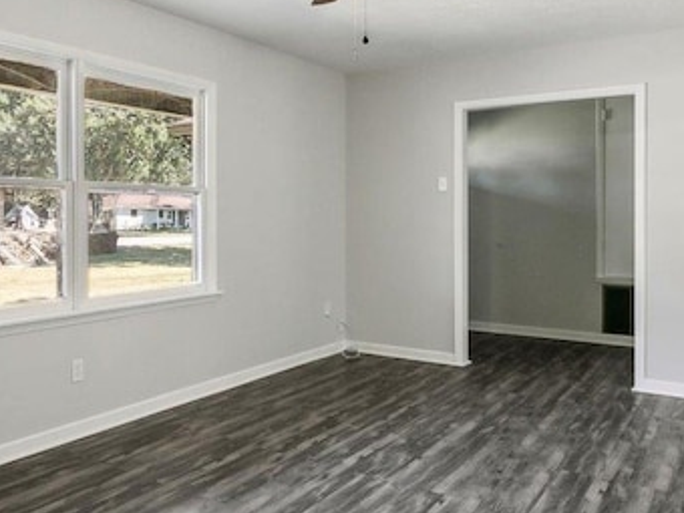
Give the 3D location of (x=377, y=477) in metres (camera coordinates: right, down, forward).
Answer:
(0.16, 1.06, 3.26)

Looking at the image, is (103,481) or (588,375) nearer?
(103,481)

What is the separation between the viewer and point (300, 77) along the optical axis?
5.43 m

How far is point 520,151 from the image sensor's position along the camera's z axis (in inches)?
276

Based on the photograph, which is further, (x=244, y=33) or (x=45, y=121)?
(x=244, y=33)

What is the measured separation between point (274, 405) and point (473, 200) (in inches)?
148

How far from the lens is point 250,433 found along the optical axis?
3.83 metres

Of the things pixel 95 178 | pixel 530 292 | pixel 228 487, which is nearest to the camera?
pixel 228 487

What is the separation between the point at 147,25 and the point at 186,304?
1824 mm

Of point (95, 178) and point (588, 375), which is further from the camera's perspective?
point (588, 375)

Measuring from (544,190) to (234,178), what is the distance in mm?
3536

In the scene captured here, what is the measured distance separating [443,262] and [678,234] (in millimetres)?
1742

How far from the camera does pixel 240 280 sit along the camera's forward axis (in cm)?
487

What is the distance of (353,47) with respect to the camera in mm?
5030

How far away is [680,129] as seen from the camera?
4736 mm

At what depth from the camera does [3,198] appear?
10.8ft

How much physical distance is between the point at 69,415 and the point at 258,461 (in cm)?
112

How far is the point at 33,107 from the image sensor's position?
11.1 ft

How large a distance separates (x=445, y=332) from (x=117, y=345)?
2878mm

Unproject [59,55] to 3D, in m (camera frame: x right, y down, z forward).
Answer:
(-1.56, -1.11, 3.46)

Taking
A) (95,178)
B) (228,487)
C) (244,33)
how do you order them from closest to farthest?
(228,487)
(95,178)
(244,33)

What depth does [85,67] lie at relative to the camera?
3.62 metres

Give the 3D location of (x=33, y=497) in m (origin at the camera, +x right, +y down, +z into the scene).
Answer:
(-1.38, 1.08, 2.90)
